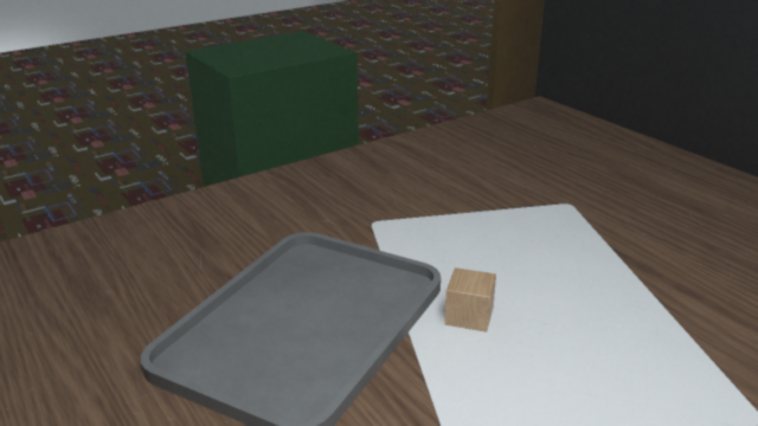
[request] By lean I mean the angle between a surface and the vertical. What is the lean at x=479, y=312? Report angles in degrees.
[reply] 0
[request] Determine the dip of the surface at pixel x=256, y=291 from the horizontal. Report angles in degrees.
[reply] 0
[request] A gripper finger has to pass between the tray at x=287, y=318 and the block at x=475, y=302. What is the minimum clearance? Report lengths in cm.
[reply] 1.9
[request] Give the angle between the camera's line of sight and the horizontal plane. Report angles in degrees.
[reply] 28
